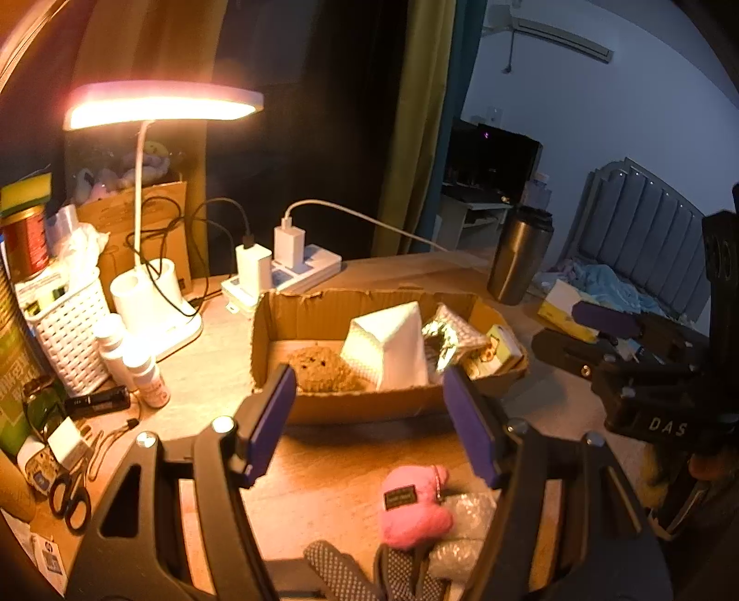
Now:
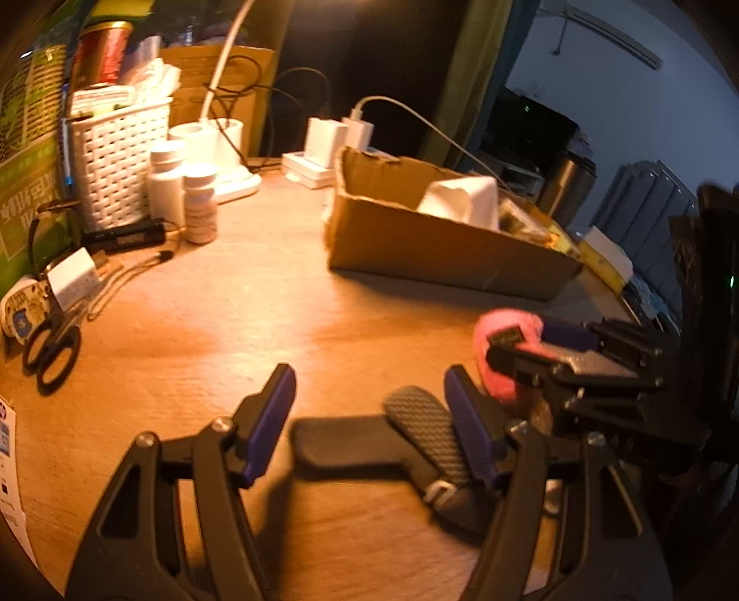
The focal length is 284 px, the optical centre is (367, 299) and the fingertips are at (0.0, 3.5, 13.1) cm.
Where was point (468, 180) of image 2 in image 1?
[389, 314]
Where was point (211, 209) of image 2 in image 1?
[156, 384]
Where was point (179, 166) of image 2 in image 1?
[121, 344]
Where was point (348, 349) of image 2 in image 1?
[279, 506]
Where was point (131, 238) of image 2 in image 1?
[103, 405]
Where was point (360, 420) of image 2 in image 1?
[287, 562]
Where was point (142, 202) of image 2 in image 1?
[103, 365]
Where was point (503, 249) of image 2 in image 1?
[420, 395]
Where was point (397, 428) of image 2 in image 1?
[314, 569]
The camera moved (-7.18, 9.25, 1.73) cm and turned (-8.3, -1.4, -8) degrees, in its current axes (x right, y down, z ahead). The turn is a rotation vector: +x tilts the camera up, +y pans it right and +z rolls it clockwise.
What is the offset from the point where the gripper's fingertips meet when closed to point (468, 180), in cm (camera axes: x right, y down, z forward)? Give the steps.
In image 1: (389, 314)
Lens distortion: too large to triangulate
Depth ~ 23.7 cm
Right of the camera ~ 9.5 cm
Down from the camera ~ -11.1 cm
From the fingertips = (right, down, depth) - fingertips = (9.5, -11.1, 23.7) - (0.0, 3.5, 13.1) = (9.5, -14.6, 10.6) cm
Between the fingers? no
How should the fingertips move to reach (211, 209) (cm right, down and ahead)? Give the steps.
In image 1: (156, 384)
Lens distortion: too large to triangulate
Depth ~ 19.2 cm
Right of the camera ~ -12.3 cm
Down from the camera ~ -7.1 cm
From the fingertips = (right, down, depth) - fingertips = (-12.3, -7.1, 19.2) - (0.0, 3.5, 13.1) = (-12.3, -10.6, 6.1) cm
Between the fingers? no
